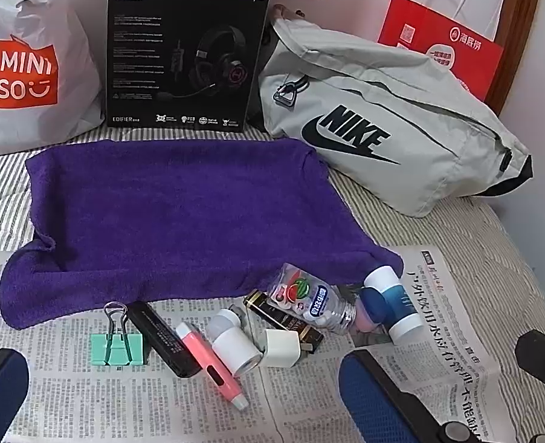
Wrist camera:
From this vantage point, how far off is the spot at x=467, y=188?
499 mm
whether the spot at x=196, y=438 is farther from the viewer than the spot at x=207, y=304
No
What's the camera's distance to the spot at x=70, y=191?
372 mm
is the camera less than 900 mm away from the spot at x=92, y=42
Yes
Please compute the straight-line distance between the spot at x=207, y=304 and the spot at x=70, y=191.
206 mm
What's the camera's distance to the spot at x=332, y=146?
516 mm
